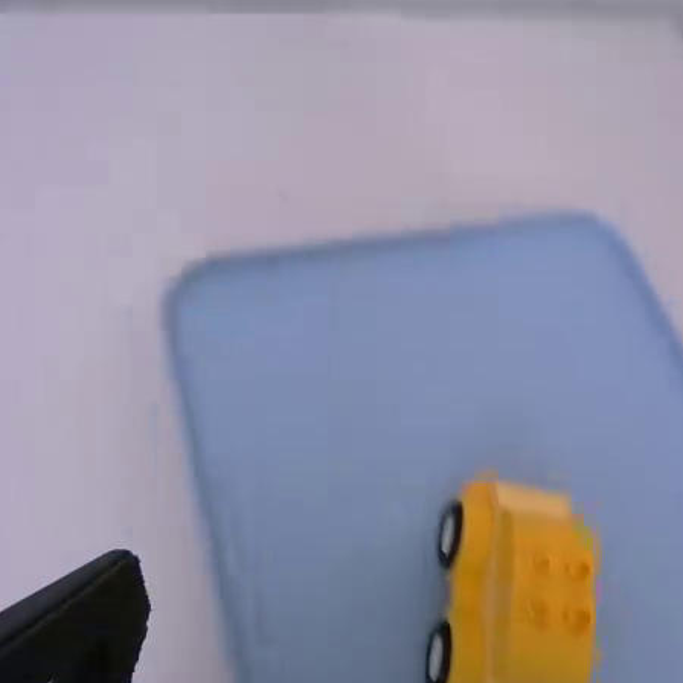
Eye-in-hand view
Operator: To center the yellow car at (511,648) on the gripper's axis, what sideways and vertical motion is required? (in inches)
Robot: 1.1 right / 3.9 down
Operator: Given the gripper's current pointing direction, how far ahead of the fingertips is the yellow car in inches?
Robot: 2.6
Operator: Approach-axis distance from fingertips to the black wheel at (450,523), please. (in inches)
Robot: 5.1
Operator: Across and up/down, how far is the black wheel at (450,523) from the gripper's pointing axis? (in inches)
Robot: 0.3 right / 3.9 down
